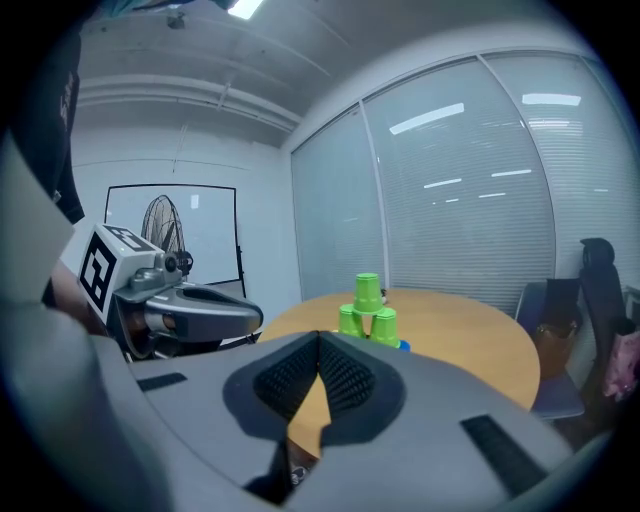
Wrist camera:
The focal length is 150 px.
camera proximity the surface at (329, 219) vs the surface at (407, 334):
surface at (407, 334)
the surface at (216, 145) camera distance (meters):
1.41
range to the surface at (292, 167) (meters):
1.80
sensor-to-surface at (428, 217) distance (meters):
0.82
